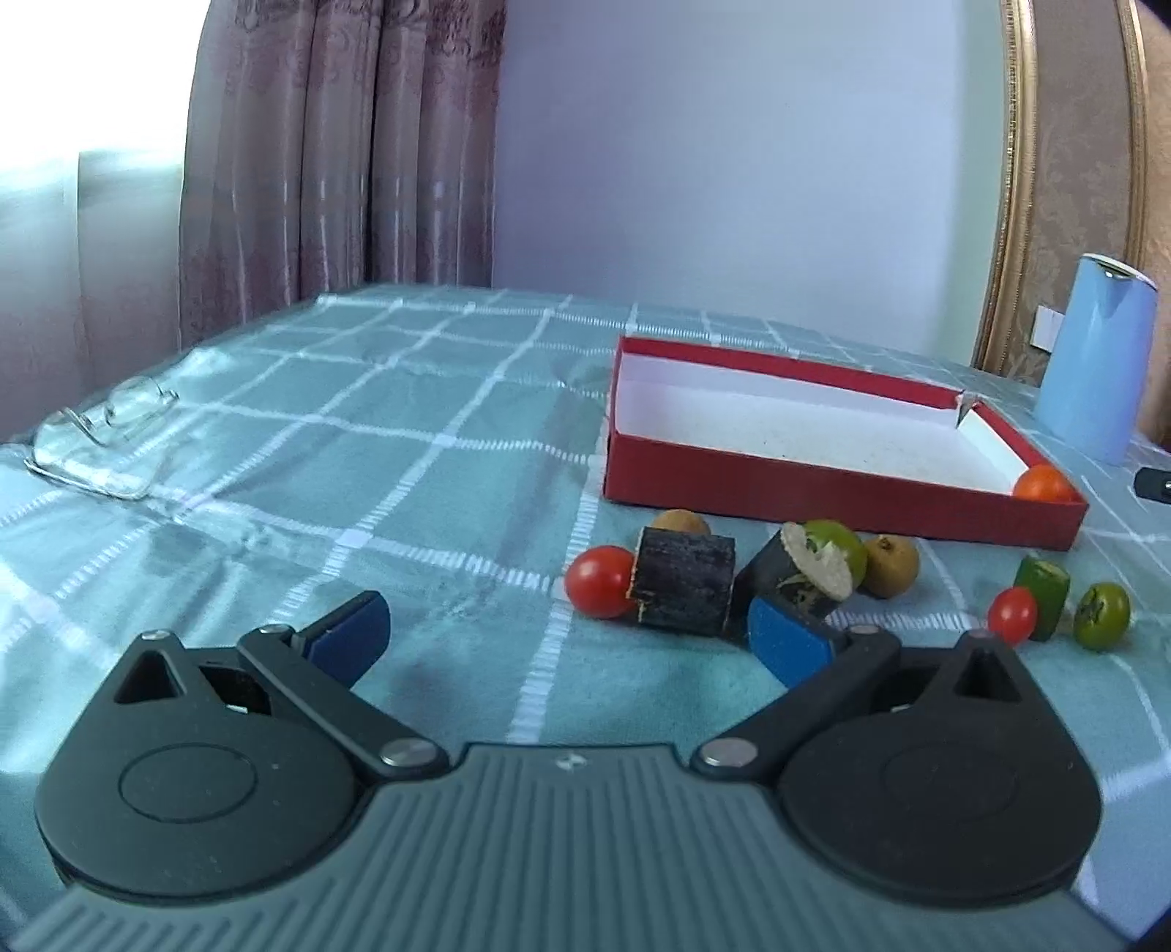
Does the red tomato at (599, 573) have a width larger than 0.05 m? Write 1 for yes and 0 for no. 0
right or left: where does the orange tomato at (1038, 477) have to go to get to the red box at (717, 431)? left
compared to the red box at (717, 431), is the red tomato at (599, 573) closer to or farther from the camera? closer
If the robot picked up the orange tomato at (1038, 477), would it need to carry it left or right to reach the red tomato at (599, 573)? left
